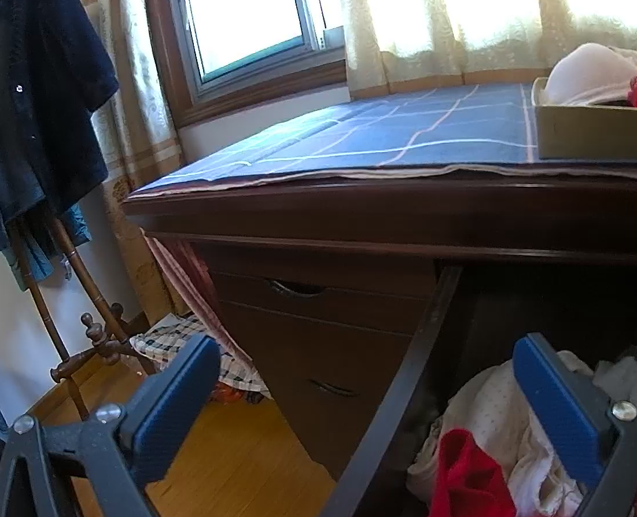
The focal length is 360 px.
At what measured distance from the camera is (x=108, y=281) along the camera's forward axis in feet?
4.49

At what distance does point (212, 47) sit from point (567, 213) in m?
1.32

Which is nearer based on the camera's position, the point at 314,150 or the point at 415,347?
the point at 415,347

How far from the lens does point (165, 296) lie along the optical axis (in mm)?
1408

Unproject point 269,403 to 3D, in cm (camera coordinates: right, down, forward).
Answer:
(-15.4, 43.2, 99.5)

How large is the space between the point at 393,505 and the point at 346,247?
0.17 m

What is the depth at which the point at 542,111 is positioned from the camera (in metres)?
0.15

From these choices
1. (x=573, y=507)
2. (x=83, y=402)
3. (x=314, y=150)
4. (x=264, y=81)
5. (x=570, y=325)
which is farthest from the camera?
(x=83, y=402)

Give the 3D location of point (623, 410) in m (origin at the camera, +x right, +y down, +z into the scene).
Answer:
(0.072, 0.040, 0.056)

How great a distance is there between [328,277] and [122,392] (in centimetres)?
128.5

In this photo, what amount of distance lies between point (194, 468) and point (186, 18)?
1487 millimetres

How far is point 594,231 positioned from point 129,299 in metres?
1.67

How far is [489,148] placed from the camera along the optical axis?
19.5cm

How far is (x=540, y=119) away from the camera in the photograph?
0.16 metres

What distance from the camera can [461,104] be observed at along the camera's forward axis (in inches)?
15.67

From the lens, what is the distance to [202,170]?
1.240 ft

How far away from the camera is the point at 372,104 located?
1.955ft

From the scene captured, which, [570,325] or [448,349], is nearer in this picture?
[448,349]

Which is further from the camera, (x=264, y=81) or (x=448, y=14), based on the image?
(x=264, y=81)

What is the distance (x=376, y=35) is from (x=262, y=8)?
49.5cm

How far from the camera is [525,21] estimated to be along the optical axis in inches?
18.99

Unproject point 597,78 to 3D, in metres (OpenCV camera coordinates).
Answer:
(0.216, -0.142, 0.187)

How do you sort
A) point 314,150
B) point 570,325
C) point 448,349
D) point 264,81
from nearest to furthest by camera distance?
point 448,349, point 570,325, point 314,150, point 264,81
